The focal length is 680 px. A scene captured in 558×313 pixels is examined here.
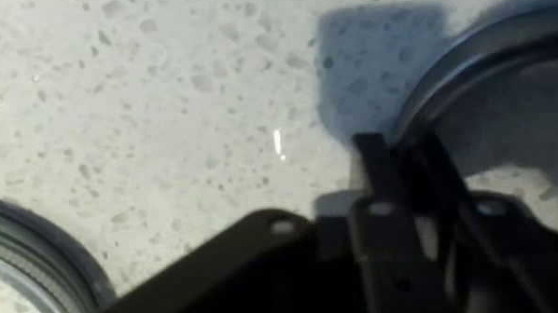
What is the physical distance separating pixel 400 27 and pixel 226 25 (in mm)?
41

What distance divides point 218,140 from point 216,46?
0.03 m

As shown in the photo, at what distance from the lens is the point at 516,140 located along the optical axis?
17.5 cm

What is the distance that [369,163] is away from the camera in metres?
0.15

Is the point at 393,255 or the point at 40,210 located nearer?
the point at 393,255

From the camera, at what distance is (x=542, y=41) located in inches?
6.20

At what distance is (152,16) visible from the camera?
0.16m

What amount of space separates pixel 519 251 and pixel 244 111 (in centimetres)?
8.1

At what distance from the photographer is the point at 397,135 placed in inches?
6.58

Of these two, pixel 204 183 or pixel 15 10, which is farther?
pixel 204 183

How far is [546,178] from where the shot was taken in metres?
0.18

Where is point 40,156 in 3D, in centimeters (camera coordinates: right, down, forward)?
(-6.2, 0.0, 17.7)

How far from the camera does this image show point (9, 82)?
0.17 meters

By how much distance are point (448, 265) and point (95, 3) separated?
0.317 feet

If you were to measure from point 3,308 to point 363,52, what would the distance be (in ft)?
0.42

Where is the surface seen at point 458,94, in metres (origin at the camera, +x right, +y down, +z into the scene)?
(0.043, -0.015, 0.164)

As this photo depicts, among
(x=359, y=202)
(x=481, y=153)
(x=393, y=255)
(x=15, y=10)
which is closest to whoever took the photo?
(x=393, y=255)

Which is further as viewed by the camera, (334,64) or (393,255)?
(334,64)

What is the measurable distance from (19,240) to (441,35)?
12.0 cm

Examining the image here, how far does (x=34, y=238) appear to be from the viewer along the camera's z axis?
7.29 inches

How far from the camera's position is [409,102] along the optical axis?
16.8 centimetres

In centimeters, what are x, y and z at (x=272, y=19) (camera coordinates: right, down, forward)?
(-0.1, -3.2, 15.9)

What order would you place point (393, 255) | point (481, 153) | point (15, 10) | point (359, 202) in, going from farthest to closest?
point (481, 153), point (15, 10), point (359, 202), point (393, 255)
